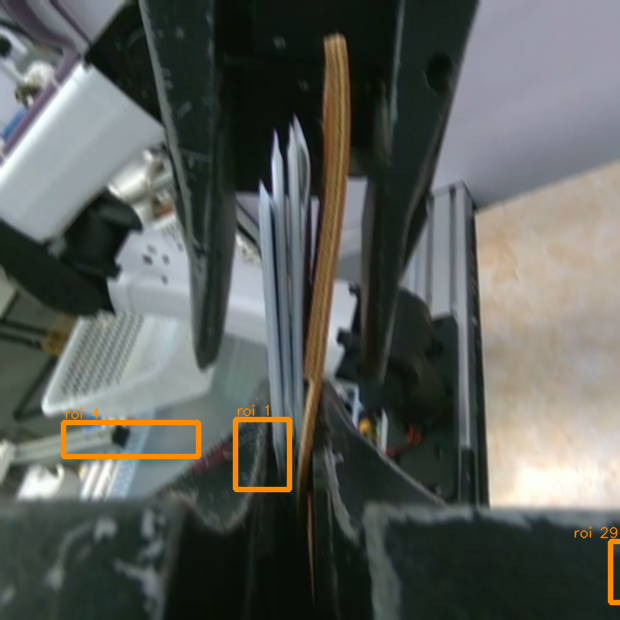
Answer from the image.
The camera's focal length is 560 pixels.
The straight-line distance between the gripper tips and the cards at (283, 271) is 4.9 centimeters.
